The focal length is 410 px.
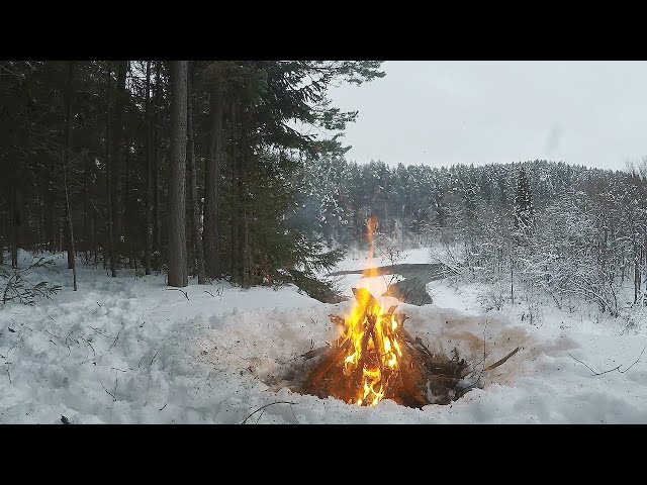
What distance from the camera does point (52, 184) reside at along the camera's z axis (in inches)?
607

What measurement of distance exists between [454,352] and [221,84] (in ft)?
32.3

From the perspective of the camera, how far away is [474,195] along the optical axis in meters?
55.8

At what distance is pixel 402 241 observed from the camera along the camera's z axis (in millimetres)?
60500

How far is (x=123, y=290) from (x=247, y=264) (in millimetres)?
3588

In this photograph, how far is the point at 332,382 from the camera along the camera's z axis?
4844 millimetres

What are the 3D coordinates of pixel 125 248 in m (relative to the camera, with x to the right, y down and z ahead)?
(-7.30, 0.21, 15.12)

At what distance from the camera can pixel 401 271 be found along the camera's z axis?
143 ft

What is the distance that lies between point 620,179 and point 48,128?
38857 millimetres

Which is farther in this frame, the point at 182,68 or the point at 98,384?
the point at 182,68

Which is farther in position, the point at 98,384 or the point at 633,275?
the point at 633,275

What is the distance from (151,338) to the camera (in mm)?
5305

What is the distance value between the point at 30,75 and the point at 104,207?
367 inches

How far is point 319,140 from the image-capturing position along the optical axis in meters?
14.4

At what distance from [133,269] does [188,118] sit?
651 centimetres

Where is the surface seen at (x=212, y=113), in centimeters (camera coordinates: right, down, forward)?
(-352, -410, 1302)

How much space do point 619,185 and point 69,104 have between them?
3648 centimetres

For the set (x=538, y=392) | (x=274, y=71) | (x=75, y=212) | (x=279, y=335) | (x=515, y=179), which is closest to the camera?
(x=538, y=392)

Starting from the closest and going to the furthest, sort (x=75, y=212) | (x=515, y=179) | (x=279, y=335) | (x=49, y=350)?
(x=49, y=350) → (x=279, y=335) → (x=75, y=212) → (x=515, y=179)

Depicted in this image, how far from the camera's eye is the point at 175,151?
10336 mm

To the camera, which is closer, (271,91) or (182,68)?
(182,68)

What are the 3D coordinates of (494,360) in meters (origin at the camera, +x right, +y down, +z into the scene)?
(2.21, 1.52, 5.29)

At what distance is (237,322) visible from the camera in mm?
5887
